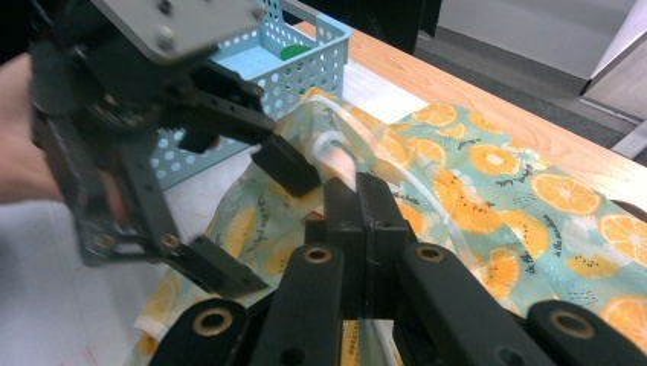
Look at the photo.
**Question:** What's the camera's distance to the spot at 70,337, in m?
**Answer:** Somewhere near 0.238 meters.

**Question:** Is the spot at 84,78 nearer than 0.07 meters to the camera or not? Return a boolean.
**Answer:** False

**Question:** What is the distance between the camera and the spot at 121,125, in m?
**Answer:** I'd say 0.133 meters.

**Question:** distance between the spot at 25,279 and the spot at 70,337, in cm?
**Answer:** Estimated: 7.7 centimeters.

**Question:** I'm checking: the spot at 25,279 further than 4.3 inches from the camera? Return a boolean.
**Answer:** True

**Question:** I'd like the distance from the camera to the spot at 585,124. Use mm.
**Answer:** 1281 millimeters from the camera.

